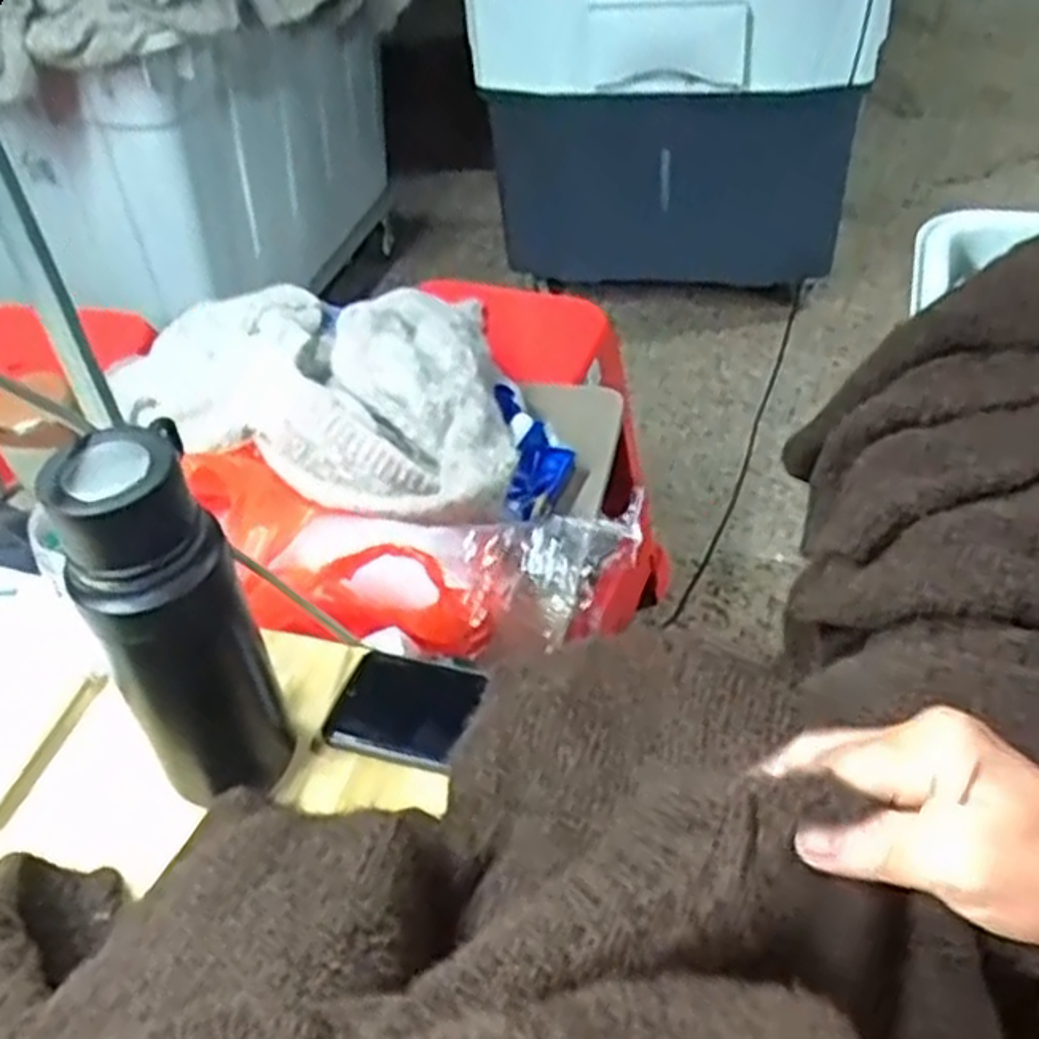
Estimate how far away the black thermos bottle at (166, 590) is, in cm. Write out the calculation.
Opposite edges: (96, 429), (265, 793)
Real span ≈ 22.6 cm
Span in the image = √((265 - 96)² + (793 - 429)²) = 401 px
Focal length ≈ 1060 px
Distance from the camera = focal length · real span / span in the image = 1060 · 22.6 / 401 = 59.7 cm
